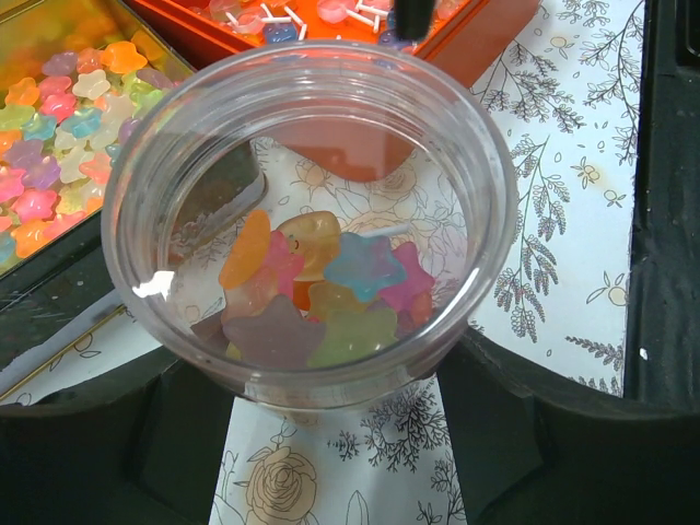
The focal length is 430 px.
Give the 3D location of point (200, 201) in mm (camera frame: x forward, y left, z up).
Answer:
(92, 30, 14)

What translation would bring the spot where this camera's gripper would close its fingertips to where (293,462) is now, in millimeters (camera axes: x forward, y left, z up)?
(13, 17, -57)

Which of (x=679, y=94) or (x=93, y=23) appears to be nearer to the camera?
(x=679, y=94)

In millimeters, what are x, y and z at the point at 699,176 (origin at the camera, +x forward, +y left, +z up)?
(204, -172, 43)

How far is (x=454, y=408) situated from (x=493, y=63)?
20.9cm

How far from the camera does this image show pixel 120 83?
25.4 cm

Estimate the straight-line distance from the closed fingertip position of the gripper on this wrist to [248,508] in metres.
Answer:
0.079

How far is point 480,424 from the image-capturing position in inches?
3.73

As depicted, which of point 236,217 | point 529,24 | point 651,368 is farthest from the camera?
point 529,24

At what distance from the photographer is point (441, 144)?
8.7 cm

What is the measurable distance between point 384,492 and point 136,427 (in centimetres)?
11.3

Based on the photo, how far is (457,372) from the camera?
11.4 cm

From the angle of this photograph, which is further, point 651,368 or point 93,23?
point 93,23

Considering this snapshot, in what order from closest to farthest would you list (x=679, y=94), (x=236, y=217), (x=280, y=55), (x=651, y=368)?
1. (x=280, y=55)
2. (x=236, y=217)
3. (x=651, y=368)
4. (x=679, y=94)

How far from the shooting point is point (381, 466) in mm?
159

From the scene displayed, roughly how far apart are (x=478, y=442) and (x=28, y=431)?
85 millimetres

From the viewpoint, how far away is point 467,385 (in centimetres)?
10.5

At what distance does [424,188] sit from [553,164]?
0.142 metres

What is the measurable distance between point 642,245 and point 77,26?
1.081 ft

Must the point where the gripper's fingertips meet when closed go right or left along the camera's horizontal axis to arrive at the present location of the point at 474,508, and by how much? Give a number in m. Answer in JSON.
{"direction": "right", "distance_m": 0.033}

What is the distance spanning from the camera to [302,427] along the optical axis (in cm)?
16.8

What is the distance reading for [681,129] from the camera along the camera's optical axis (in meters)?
0.217

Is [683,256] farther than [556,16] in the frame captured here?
No

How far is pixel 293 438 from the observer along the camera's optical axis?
0.166 metres

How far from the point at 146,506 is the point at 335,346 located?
0.150 feet

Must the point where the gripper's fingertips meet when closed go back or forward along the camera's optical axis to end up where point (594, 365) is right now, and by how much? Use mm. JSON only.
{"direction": "forward", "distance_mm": 19}

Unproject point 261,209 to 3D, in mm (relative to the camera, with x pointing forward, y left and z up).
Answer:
(113, 21, 15)
